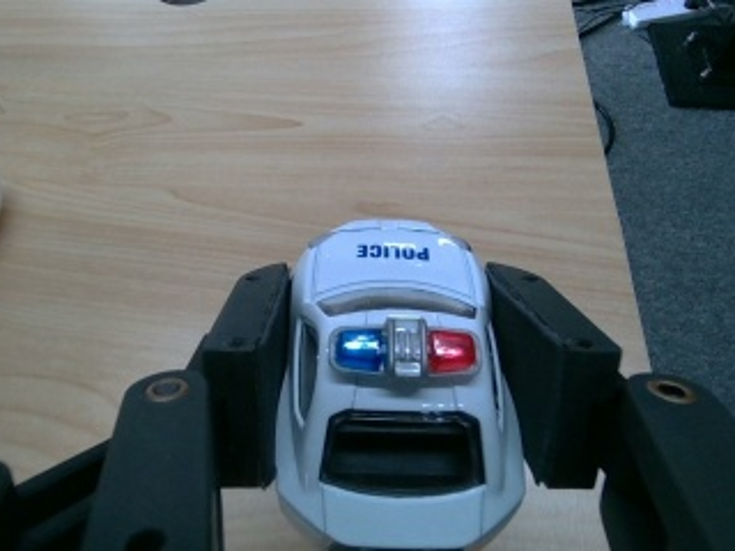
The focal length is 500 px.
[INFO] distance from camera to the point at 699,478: 5.4 centimeters
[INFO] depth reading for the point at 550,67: 28.3 centimeters
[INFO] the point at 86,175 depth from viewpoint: 24.4 centimeters
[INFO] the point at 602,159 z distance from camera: 24.6 centimeters
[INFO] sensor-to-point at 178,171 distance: 24.5 centimeters
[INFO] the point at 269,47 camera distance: 29.7 centimeters
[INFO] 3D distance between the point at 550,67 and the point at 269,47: 16.3 centimeters
